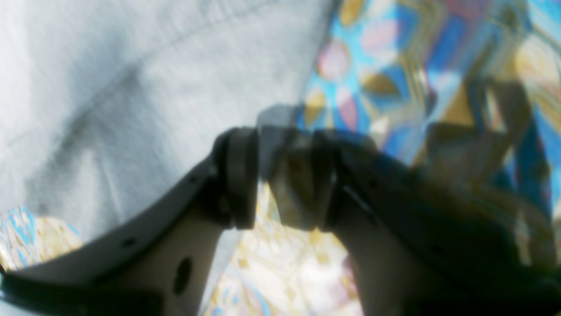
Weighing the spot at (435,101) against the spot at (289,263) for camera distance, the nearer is the spot at (435,101).
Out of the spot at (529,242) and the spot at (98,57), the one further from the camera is the spot at (98,57).
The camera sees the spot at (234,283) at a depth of 16 centimeters.
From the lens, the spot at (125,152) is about 17 centimeters away.
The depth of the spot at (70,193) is 20 centimeters.
